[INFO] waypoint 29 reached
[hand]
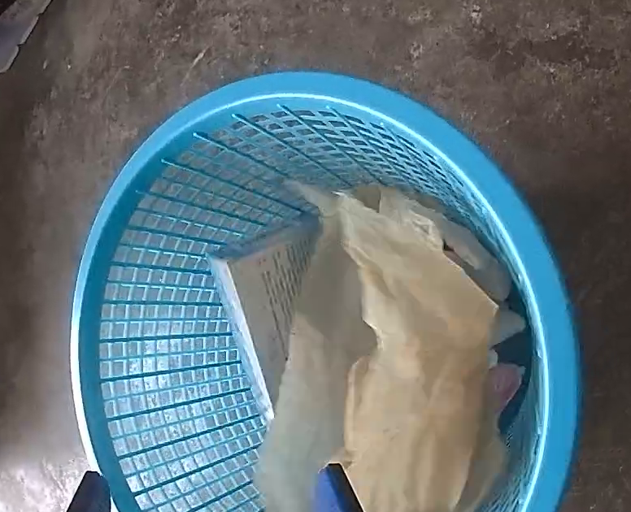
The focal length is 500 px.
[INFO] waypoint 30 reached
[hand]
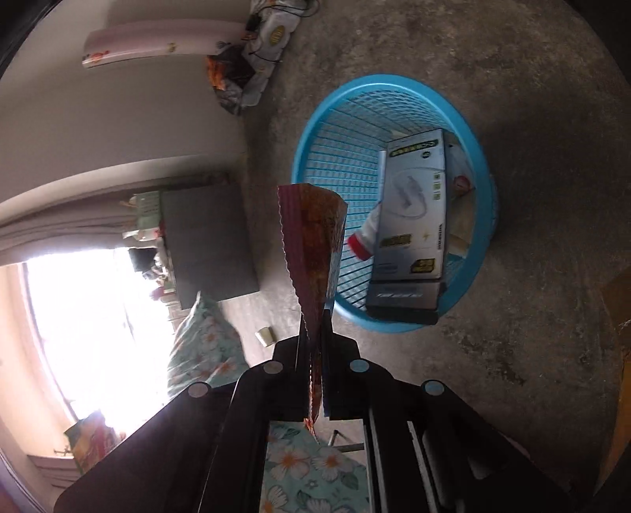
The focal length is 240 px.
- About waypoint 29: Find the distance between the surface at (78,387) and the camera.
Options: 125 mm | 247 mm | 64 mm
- 247 mm
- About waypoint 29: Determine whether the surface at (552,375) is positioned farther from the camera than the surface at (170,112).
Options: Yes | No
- No
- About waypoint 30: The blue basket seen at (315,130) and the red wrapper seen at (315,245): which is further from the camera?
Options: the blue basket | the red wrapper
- the blue basket
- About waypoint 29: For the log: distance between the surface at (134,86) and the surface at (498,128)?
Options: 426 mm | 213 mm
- 426 mm
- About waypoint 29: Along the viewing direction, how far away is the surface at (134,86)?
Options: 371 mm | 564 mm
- 564 mm
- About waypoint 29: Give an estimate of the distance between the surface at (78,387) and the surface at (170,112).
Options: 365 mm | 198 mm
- 365 mm
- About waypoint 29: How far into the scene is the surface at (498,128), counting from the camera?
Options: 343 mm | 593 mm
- 343 mm
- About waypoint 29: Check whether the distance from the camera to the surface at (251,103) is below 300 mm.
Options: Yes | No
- Yes
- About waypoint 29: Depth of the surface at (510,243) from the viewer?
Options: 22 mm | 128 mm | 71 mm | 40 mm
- 128 mm
